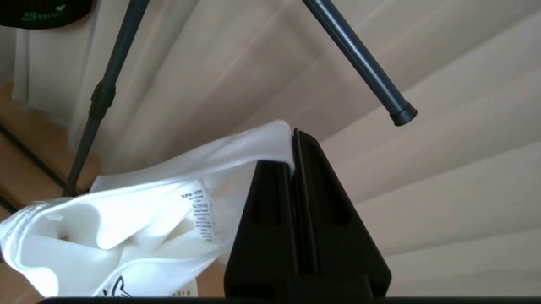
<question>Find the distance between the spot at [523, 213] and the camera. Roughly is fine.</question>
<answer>~51 centimeters</answer>
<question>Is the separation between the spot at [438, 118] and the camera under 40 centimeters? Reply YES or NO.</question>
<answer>NO</answer>
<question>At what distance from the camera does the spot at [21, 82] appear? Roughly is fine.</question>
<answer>~104 centimeters</answer>
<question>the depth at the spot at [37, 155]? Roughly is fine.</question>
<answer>~109 centimeters</answer>
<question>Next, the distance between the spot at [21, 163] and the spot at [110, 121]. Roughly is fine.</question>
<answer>~37 centimeters</answer>
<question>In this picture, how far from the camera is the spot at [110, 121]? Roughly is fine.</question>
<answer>~106 centimeters</answer>
